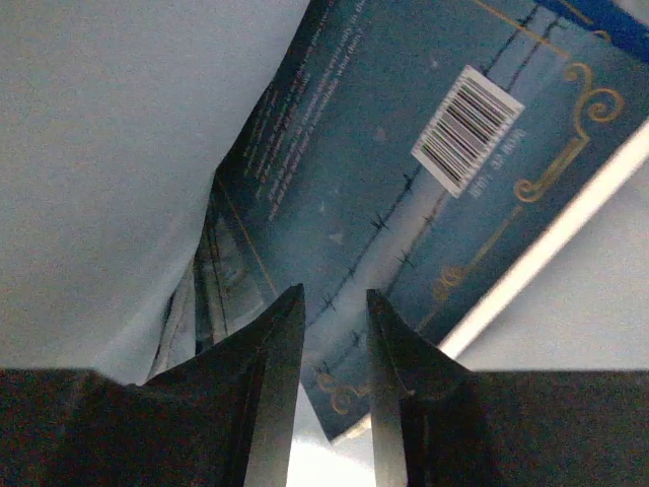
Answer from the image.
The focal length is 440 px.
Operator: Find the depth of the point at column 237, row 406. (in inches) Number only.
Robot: 2.7
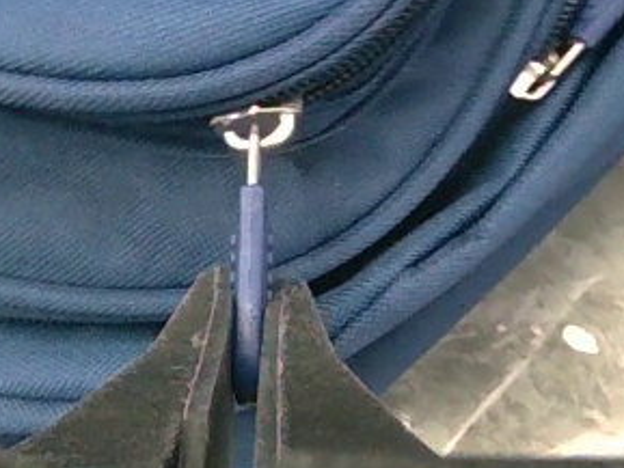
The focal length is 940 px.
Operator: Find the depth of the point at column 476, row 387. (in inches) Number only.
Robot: 9.1
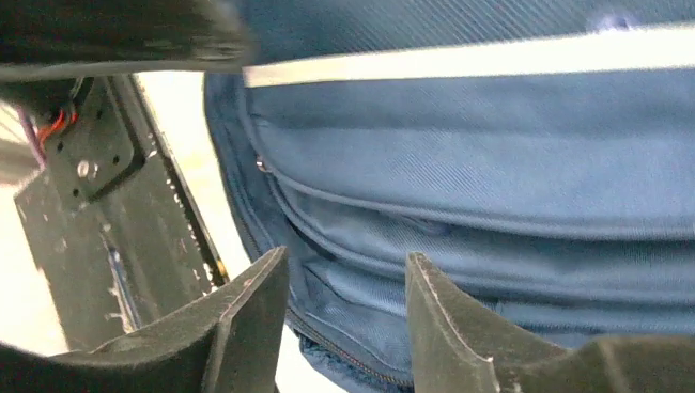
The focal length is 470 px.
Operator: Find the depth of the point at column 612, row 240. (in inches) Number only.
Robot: 5.9
